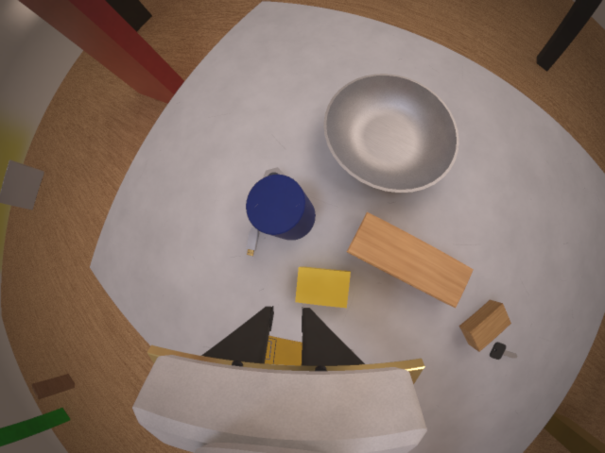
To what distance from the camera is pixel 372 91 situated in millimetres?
260

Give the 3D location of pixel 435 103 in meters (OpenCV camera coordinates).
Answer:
(0.158, -0.147, 0.234)

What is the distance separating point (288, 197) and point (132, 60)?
1001 mm

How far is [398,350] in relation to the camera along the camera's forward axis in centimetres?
23.5

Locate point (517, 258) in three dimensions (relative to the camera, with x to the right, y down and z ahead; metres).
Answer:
(0.267, 0.039, 0.218)

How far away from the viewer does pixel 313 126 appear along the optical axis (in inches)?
11.31

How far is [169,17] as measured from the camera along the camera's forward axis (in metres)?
1.362

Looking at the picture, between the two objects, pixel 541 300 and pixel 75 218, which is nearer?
pixel 541 300

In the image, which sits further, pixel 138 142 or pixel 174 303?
pixel 138 142

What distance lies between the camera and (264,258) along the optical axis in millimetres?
277

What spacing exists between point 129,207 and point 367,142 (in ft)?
1.219

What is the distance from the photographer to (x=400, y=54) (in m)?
0.279

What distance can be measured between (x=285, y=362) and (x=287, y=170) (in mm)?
230

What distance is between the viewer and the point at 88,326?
1.081 metres

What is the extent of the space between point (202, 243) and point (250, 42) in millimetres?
343

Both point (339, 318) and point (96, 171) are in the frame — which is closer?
point (339, 318)

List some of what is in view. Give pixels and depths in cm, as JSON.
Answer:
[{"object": "block", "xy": [322, 287], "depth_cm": 24.0}, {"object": "key", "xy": [500, 351], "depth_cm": 20.3}, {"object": "plug", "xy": [252, 241], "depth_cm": 27.6}, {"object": "bowl", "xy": [391, 133], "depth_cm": 26.4}, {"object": "cylinder", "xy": [280, 208], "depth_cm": 20.9}]

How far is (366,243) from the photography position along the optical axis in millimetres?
226
